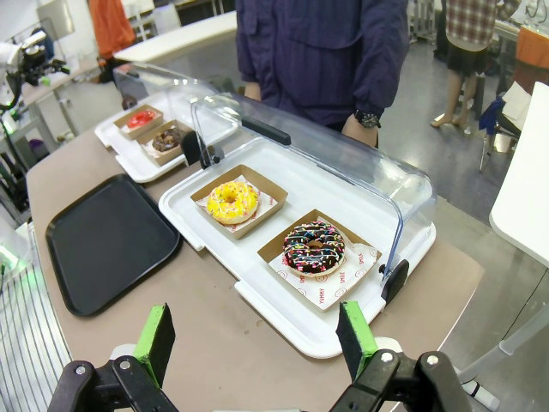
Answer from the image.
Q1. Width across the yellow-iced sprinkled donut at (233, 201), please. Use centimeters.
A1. 9.2 cm.

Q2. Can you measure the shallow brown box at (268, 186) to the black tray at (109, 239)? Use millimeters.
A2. 342 mm.

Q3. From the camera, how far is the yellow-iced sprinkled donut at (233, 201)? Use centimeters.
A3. 56.7 cm.

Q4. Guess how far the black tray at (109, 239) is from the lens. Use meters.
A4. 0.570 m.

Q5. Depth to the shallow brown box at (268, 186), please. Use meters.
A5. 0.589 m.

